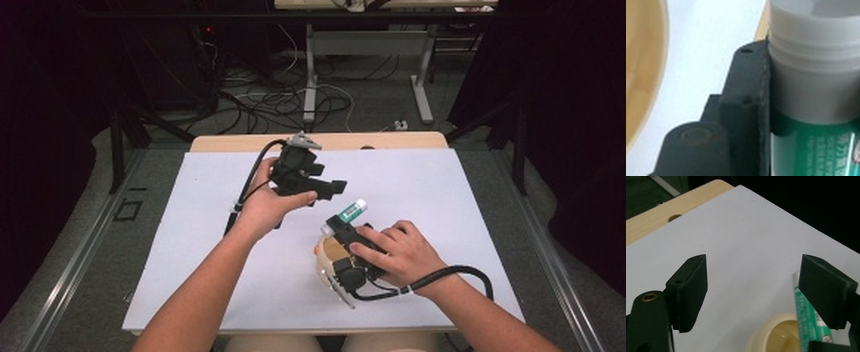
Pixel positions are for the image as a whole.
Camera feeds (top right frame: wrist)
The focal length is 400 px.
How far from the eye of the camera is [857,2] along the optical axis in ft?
0.290

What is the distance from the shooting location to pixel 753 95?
7.8 cm

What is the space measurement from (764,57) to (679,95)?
0.286 meters

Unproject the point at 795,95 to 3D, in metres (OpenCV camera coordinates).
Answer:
(0.012, 0.002, 0.089)

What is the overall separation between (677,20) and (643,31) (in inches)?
7.44

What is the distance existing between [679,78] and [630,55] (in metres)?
0.209

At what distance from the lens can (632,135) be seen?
0.158 metres

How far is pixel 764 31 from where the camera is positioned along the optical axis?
56.3cm

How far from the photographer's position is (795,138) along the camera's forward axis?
0.092 m

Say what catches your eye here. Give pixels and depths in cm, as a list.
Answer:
- tube [822,106]: 8.7 cm

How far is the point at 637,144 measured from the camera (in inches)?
13.26

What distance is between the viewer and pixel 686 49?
0.361m

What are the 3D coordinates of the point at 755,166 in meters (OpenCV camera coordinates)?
(0.003, 0.015, 0.080)

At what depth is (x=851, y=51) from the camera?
8.3 centimetres

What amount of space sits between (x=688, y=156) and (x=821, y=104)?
0.113 ft
